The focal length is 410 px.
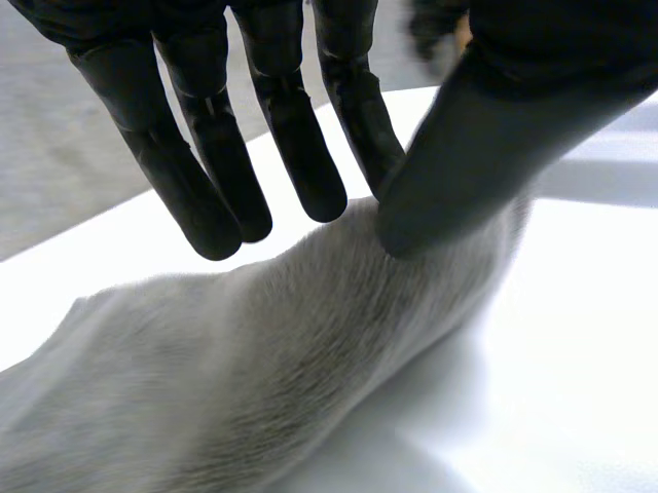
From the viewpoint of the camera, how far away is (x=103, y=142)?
676mm

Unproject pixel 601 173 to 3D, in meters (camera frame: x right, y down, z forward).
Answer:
(0.221, -0.063, 0.325)

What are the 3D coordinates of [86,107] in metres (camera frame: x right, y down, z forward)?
(-0.396, -0.233, 0.651)

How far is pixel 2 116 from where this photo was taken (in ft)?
1.91

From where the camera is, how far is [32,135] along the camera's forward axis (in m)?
0.61

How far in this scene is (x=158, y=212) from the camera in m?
0.61

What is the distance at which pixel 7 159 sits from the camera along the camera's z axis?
0.60m

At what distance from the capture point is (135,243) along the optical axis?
0.52 metres

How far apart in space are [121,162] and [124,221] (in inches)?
5.80

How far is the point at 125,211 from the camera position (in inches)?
25.96

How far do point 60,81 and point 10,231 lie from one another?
244 mm

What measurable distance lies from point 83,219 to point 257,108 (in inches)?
16.02

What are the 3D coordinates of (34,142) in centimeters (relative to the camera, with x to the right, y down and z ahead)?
(-45.3, -16.6, 61.3)

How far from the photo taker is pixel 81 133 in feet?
2.14

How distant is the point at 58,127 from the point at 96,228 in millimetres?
171

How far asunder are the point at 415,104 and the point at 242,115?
0.36 m

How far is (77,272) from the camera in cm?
48.7
